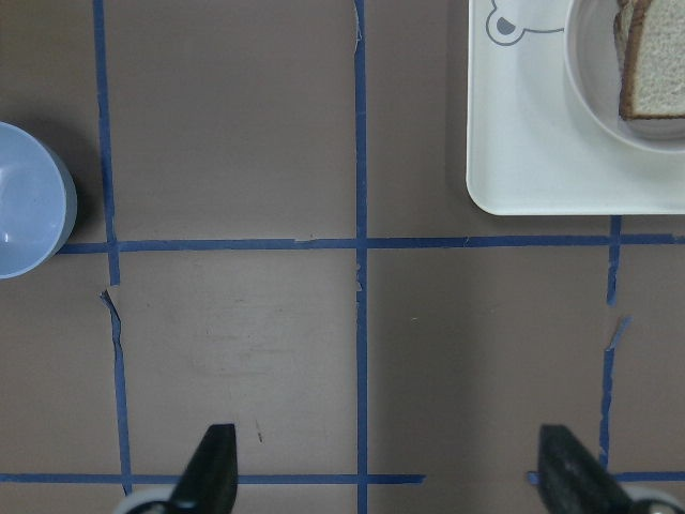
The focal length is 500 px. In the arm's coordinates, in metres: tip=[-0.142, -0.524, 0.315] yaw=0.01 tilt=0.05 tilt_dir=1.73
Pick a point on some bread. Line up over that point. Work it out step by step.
Bread: pixel (648, 26)
Where the gripper would land: (363, 297)
Gap right in the picture: about 0.241 m
Gap up in the picture: about 0.230 m
Picture right, in the arm's axes = (cos(yaw), sin(yaw)) = (cos(0.01), sin(0.01)) = (1.000, 0.010)
Picture up, in the arm's axes = (-sin(yaw), cos(yaw)) = (-0.010, 1.000)
Move = gap right * picture right + gap up * picture up = 0.241 * (1.000, 0.010) + 0.230 * (-0.010, 1.000) = (0.239, 0.232) m
Target = tip + move = (-0.142, -0.524) + (0.239, 0.232) = (0.097, -0.292) m
Length of the move = sqrt(0.239^2 + 0.232^2) = 0.333 m
Lined up before moving (within 0.02 m)? 0.333 >= 0.02, so no
